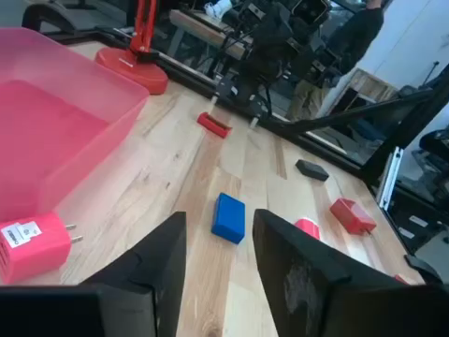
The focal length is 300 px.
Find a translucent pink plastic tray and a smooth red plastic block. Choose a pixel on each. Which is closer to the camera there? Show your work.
Translucent pink plastic tray: at (16, 113), depth ≈ 35.2 cm
Smooth red plastic block: at (358, 224), depth ≈ 48.1 cm
Compare the depths: 35.2 < 48.1
Closer: translucent pink plastic tray
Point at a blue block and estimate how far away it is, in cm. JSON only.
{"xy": [229, 210], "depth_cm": 36.0}
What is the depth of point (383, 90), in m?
4.28
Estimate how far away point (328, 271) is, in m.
0.06
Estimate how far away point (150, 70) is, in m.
0.62
